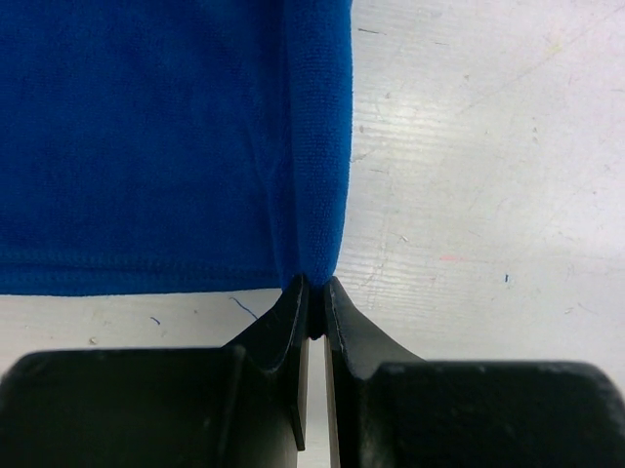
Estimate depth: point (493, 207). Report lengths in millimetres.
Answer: About 195 millimetres.
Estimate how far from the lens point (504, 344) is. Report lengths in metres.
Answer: About 0.210 metres.
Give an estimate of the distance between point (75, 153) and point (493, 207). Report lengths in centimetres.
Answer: About 19.9 centimetres.
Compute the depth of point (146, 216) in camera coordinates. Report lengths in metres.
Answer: About 0.174 metres.
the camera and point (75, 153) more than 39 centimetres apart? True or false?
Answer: False.
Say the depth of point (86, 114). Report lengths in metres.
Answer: About 0.165 metres.
